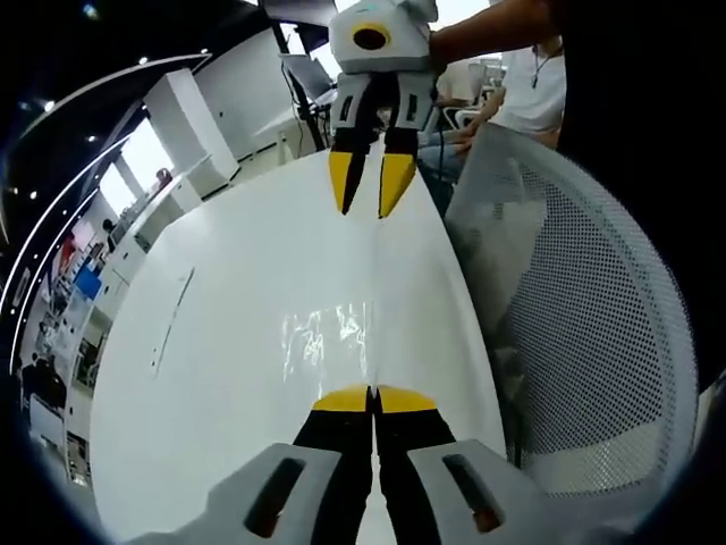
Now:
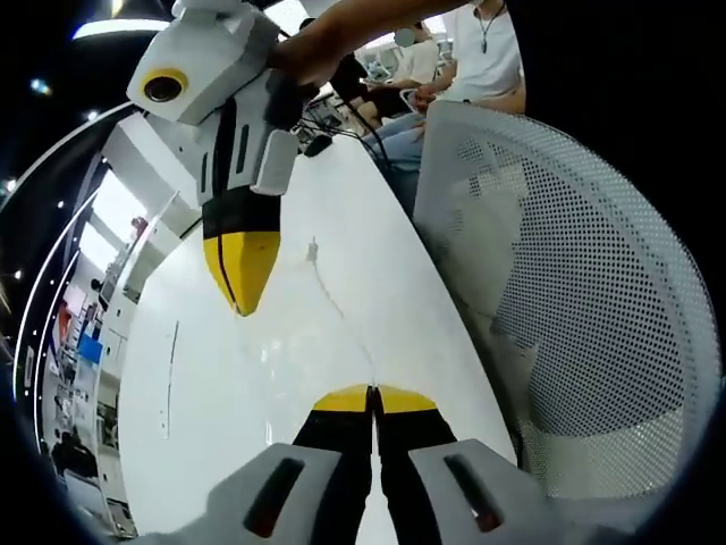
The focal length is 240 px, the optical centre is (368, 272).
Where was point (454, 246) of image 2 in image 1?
[476, 251]
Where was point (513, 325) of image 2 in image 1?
[516, 326]
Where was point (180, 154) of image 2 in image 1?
[220, 119]
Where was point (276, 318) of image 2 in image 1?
[297, 283]
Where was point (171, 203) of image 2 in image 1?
[201, 164]
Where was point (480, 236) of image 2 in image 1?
[501, 245]
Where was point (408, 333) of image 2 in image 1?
[423, 316]
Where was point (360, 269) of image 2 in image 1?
[387, 254]
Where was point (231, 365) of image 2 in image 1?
[242, 319]
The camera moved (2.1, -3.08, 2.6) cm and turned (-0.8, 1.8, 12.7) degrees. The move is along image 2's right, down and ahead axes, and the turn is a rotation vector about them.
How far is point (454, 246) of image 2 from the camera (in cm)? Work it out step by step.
Same point in image 1: (476, 251)
Lens distortion: too large to triangulate
Depth ≈ 26.5 cm
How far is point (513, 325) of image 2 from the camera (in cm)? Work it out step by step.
Same point in image 1: (516, 326)
Lens distortion: too large to triangulate
Depth ≈ 19.5 cm
